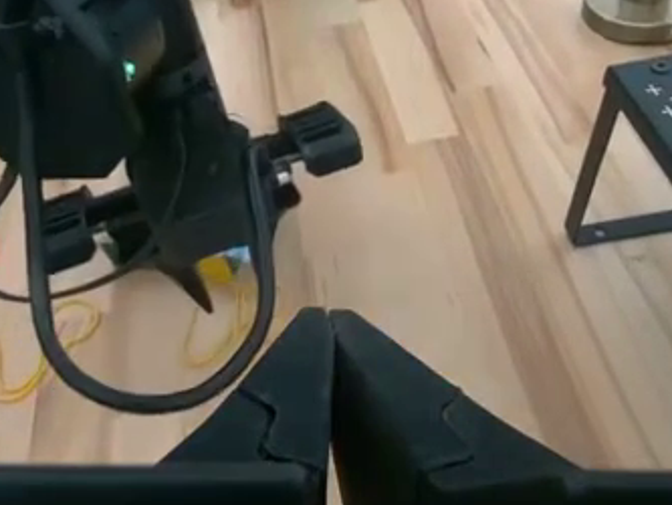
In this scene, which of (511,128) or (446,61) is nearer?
(511,128)

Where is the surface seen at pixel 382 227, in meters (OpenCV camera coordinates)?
(0.031, -0.018, 0.465)

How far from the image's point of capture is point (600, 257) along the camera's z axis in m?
0.434

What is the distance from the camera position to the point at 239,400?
0.236ft

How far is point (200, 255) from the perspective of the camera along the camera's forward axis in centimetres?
29.9

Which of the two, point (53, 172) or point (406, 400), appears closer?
point (406, 400)

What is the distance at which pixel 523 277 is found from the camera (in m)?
0.431

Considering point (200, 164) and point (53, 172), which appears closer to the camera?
point (53, 172)

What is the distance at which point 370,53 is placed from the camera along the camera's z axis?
1.920ft

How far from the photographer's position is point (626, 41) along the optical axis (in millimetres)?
554

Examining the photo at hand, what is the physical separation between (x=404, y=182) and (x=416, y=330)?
124mm

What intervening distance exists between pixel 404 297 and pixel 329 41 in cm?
28.8

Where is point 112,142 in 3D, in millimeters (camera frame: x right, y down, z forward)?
(-82, -40, 230)

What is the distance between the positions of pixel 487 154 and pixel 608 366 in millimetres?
180

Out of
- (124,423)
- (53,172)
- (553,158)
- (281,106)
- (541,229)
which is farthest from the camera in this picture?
(281,106)

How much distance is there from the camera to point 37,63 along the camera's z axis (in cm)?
21.5

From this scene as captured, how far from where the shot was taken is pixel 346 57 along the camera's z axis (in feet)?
1.918

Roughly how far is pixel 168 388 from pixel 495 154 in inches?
11.36

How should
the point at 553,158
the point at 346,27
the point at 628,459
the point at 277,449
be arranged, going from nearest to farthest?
the point at 277,449 → the point at 628,459 → the point at 553,158 → the point at 346,27

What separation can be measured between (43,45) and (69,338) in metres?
0.270

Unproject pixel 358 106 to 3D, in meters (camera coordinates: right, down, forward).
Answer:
(0.017, -0.122, 0.544)

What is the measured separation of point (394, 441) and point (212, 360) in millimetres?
359

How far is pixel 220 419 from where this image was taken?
0.222 feet
